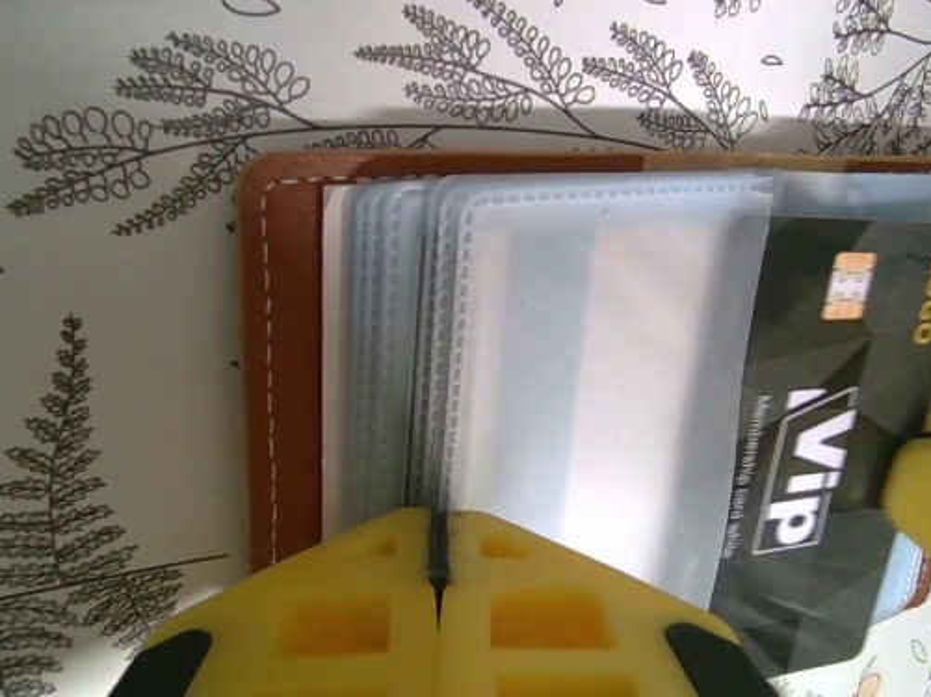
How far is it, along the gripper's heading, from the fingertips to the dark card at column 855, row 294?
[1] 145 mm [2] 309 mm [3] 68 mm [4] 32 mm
[4] 32 mm
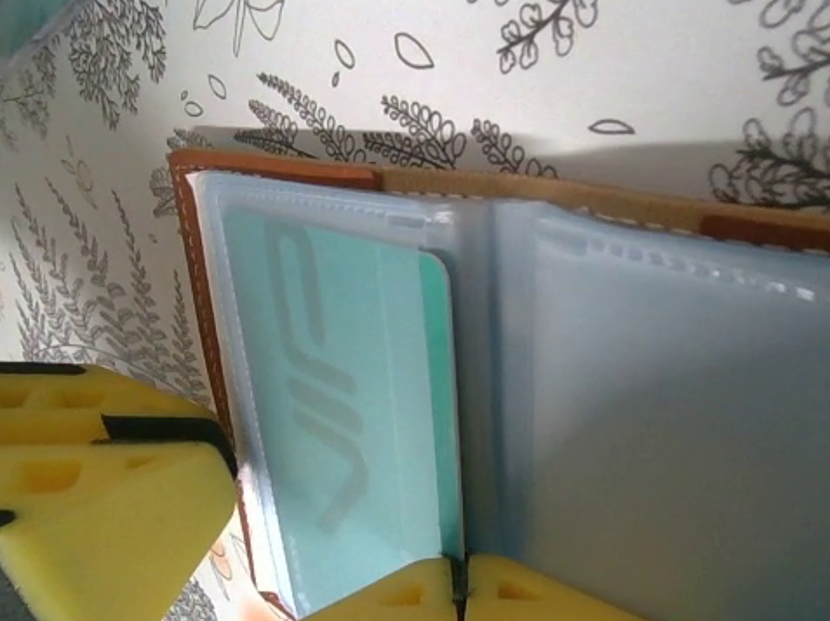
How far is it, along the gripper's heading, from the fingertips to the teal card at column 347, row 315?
20 mm
